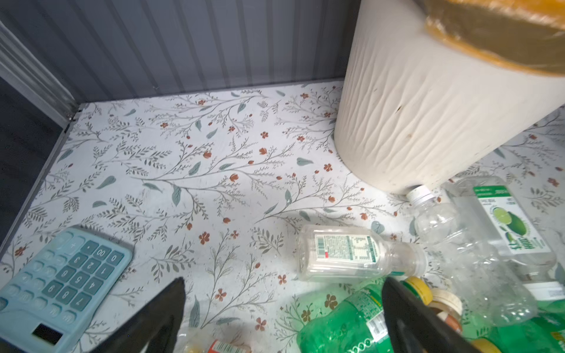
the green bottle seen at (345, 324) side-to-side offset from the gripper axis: 6.5 cm right
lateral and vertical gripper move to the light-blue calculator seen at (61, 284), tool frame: 27.4 cm left; 13.5 cm down
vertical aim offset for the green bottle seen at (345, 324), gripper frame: 12.8 cm down
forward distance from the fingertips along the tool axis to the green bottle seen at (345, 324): 5.5 cm
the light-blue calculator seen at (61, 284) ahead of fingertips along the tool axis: 10.7 cm
